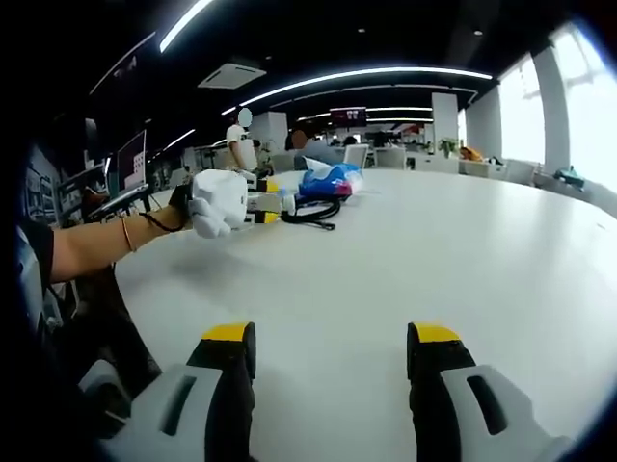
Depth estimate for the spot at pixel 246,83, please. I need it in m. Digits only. 3.271
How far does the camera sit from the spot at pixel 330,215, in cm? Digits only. 37.8
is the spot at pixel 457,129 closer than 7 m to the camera yes
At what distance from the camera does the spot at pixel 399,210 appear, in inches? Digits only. 15.8
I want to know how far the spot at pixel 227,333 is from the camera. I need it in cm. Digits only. 8.6
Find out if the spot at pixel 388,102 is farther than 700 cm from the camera no
